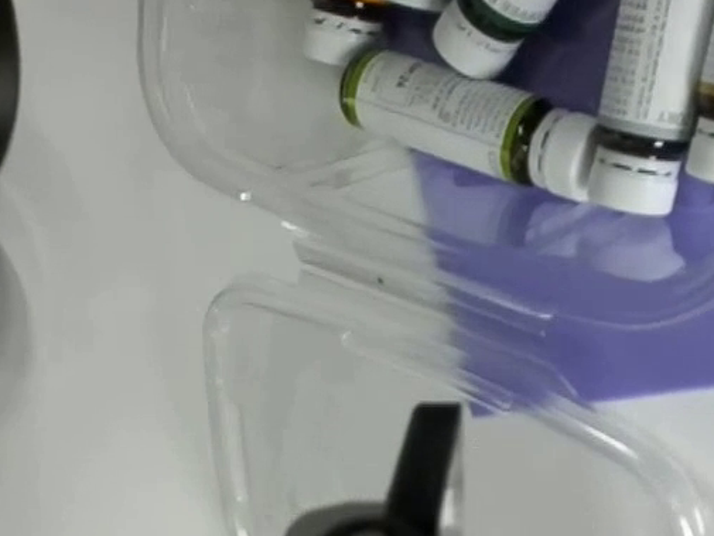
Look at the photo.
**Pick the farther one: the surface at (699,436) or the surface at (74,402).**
The surface at (74,402)

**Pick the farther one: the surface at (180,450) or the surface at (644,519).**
The surface at (180,450)

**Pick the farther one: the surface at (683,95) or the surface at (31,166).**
The surface at (31,166)

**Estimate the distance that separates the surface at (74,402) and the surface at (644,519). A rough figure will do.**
25 cm

